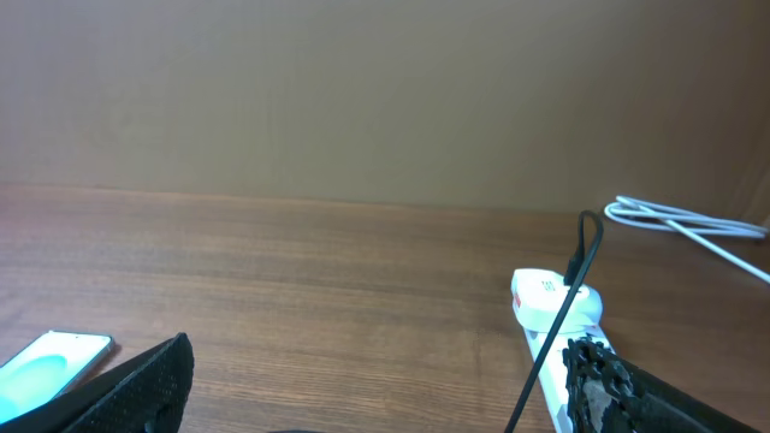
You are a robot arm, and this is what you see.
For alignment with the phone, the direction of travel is left.
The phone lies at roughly 32.2 centimeters from the camera.
